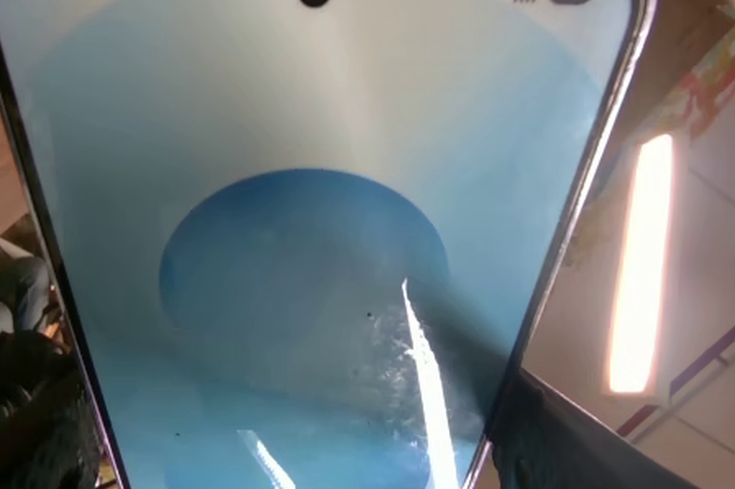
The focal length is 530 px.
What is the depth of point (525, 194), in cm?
6.5
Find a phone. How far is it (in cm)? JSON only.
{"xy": [307, 104], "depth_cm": 6.0}
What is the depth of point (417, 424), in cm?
8.6
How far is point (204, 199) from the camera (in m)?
0.07
